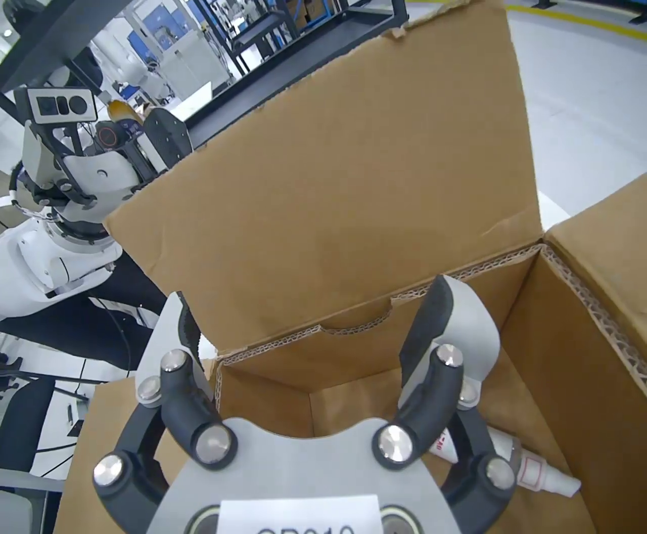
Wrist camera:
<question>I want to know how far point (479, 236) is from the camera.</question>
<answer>0.141 m</answer>
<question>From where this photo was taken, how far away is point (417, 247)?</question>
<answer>0.146 m</answer>
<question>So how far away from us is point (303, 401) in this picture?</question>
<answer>0.283 m</answer>
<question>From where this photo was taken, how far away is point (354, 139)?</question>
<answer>0.113 m</answer>
